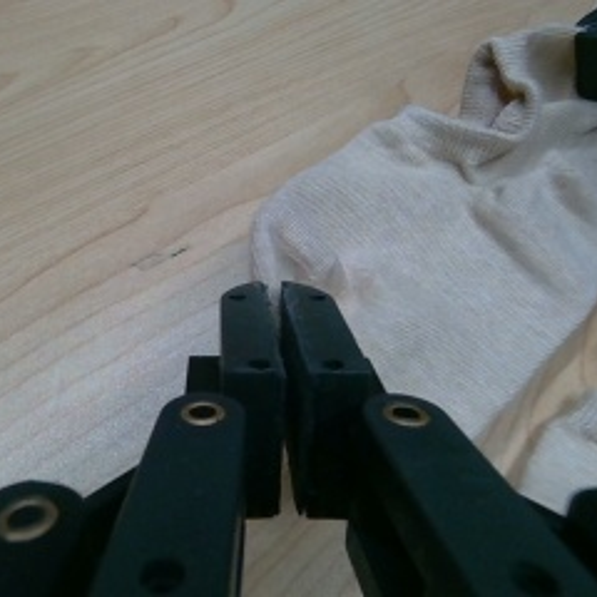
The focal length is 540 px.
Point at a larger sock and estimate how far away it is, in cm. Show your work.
Position in the image: (461, 222)
Edges: (382, 123), (593, 301)
Size in the image = sqrt((593 - 382)^2 + (301 - 123)^2) = 276 px
Actual size: about 8.1 cm
Distance = focal length * actual size / size in the image = 540 * 8.1 / 276 = 15.8 cm
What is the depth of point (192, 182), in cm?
18.9
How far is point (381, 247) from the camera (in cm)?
15.2
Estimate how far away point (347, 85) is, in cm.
23.1
